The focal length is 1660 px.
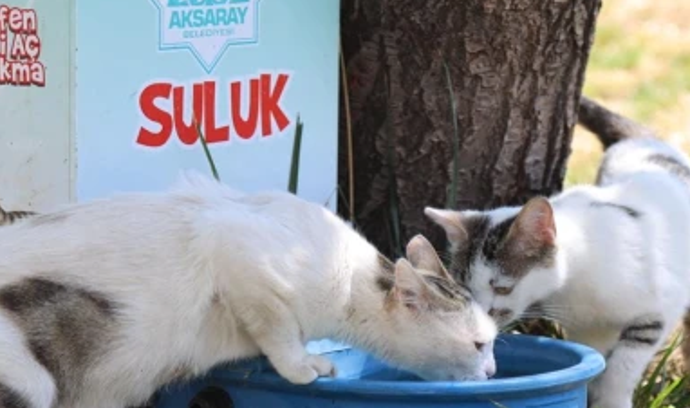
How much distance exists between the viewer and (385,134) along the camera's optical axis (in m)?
4.38

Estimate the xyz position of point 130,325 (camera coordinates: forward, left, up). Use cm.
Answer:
(345, 44, -25)

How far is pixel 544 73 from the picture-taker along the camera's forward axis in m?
4.34

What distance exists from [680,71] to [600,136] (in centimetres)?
323

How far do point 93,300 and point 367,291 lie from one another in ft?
1.96

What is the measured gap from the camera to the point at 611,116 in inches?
197

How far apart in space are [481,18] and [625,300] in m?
0.81

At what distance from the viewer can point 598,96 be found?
768 cm

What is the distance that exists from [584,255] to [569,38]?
0.62 meters

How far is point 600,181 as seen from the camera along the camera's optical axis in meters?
4.70

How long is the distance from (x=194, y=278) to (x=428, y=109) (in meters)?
1.06

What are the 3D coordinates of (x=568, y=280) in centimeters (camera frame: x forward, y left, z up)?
(407, -55, -19)

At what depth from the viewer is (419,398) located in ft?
11.0

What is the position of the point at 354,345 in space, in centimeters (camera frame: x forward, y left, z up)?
(368, -2, -31)

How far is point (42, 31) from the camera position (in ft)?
11.9

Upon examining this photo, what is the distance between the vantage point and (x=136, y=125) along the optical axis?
3733 mm

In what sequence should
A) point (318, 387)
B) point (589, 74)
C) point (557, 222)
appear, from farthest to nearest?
point (589, 74) > point (557, 222) > point (318, 387)

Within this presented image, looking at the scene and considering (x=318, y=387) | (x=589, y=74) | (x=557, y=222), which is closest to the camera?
(x=318, y=387)

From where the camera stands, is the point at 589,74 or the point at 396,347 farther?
the point at 589,74

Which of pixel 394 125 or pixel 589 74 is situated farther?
pixel 589 74

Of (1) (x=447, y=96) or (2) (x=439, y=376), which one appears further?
(1) (x=447, y=96)

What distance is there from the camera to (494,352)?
3.89 metres

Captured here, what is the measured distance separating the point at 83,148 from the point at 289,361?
0.66 meters
